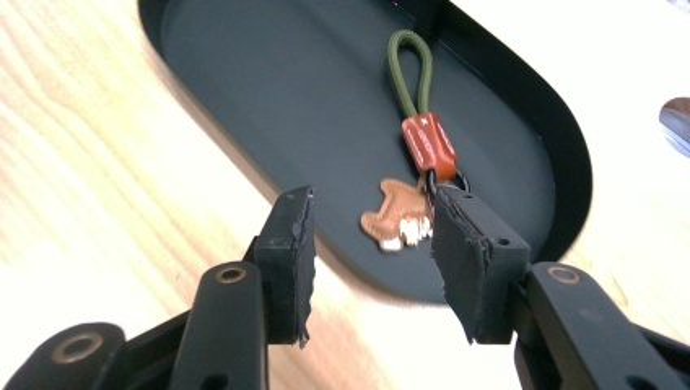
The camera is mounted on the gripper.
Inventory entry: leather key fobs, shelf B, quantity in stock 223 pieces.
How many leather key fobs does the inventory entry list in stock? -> The entry lists 223 pieces in stock.
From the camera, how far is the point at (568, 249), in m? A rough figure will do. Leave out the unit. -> 0.17
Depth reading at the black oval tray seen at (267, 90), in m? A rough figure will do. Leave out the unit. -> 0.22
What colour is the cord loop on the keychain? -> The cord loop is olive green.
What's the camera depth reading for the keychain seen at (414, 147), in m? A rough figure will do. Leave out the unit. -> 0.21
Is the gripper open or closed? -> It is open.
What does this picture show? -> A black gripper is held over a light wooden surface, near a dark tray with rounded ends that holds a keychain with a cord loop and a small brown charm.
